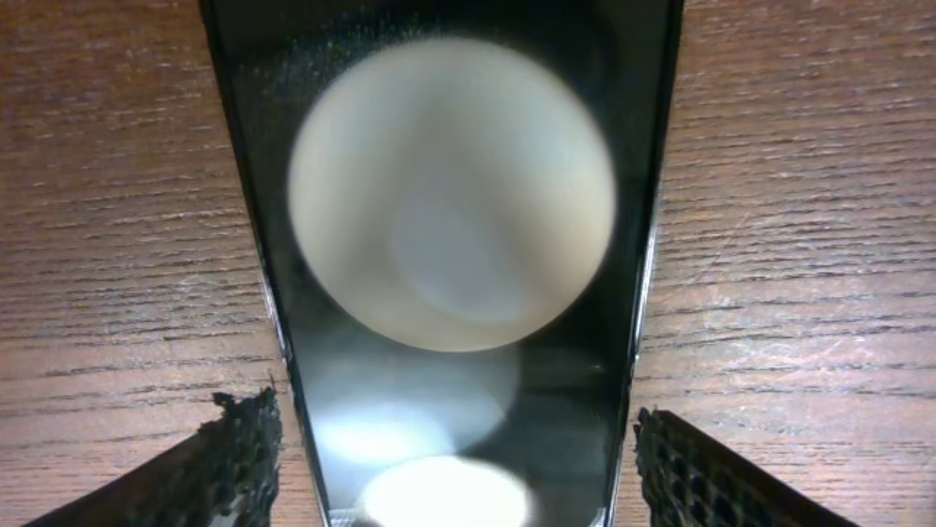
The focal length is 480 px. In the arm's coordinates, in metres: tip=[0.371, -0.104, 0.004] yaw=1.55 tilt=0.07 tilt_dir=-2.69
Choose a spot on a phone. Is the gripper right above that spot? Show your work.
Phone: at (499, 419)
Spot straight below the gripper: (466, 398)
Error right in the image ≈ 0.008 m
Error up in the image ≈ -0.006 m
Image right, in the arm's axes = (cos(yaw), sin(yaw)) = (cos(1.55), sin(1.55)) = (0.021, 1.000)
Image up, in the arm's axes = (-sin(yaw), cos(yaw)) = (-1.000, 0.021)
Move = error right * image right + error up * image up = 0.008 * (0.021, 1.000) + (-0.006) * (-1.000, 0.021) = (0.006, 0.008) m
Target = tip + move = (0.371, -0.104) + (0.006, 0.008) = (0.377, -0.096) m
Length of the move = sqrt(0.006^2 + 0.008^2) = 0.010 m
Lined up (within 0.02 m)? 0.010 < 0.02, so yes
